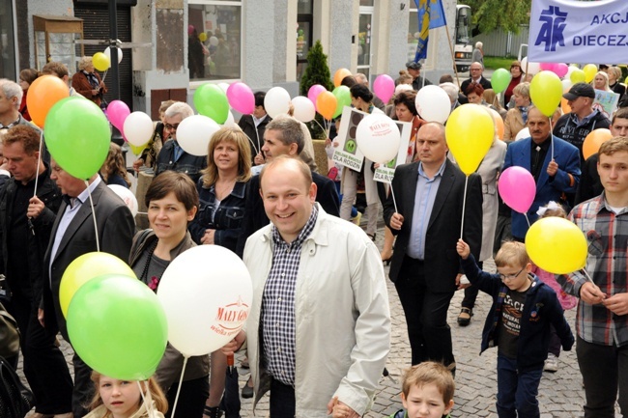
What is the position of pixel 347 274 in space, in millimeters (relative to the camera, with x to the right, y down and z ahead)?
(147, 290, 3543)

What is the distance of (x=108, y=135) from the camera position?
185 inches

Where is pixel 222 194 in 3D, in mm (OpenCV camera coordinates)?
(-639, -101, 5625)

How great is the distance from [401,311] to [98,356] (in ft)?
17.1

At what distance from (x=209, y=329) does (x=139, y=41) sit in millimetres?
13256

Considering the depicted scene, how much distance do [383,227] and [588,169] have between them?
5020 millimetres

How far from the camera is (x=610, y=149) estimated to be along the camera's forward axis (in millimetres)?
4297

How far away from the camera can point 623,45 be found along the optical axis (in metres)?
6.64

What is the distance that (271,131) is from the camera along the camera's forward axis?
5238 millimetres

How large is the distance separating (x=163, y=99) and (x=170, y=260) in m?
12.0

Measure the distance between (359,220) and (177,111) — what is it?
3.65 meters

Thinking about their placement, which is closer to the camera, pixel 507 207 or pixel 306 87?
pixel 507 207

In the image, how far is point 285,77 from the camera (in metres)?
19.2

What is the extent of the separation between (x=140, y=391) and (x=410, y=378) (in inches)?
47.8

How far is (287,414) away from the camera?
3.79m

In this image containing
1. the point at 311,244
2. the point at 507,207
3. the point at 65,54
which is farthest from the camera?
the point at 65,54

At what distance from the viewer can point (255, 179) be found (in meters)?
5.30

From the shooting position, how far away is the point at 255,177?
5348mm

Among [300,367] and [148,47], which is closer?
[300,367]

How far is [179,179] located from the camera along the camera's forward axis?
4.35 m

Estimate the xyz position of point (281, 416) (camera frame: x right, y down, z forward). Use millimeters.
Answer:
(-153, 985, 3812)

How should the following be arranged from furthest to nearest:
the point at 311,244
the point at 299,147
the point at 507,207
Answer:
the point at 507,207, the point at 299,147, the point at 311,244
